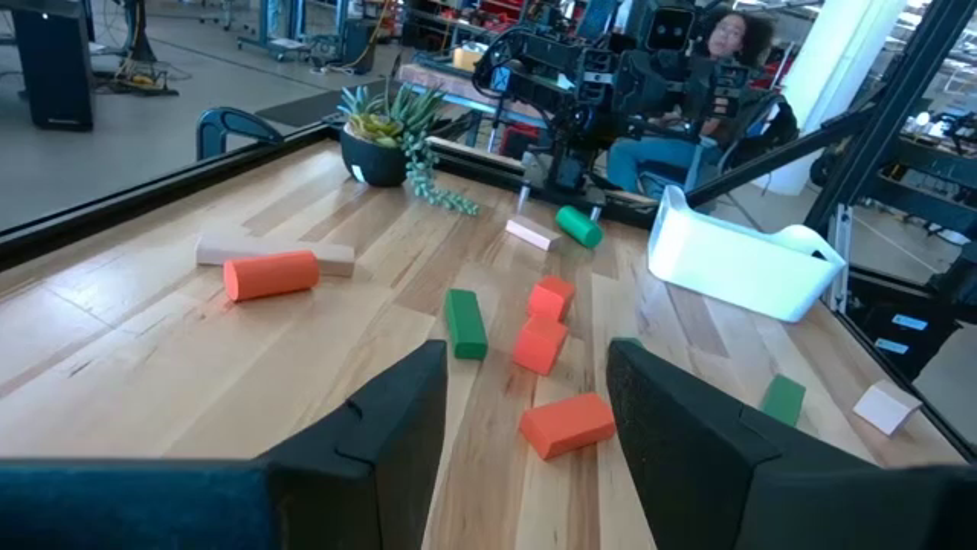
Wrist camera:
Gripper needs to go left or right to reach the red block located at <561, 427>? -> Right
How far is the green bar located at <463, 313> laterally from where the fingertips are (cm)? A rough figure will do. -> Left 3 centimeters
tcp to the red block located at <561, 427> along the approach axis, how far
Measure in cm. A rough figure will do. -> 16 centimeters
Estimate how much forward motion is left before the fingertips come level with the green bar located at <463, 313>. Measure in cm. A rough figure will do. -> 26 centimeters
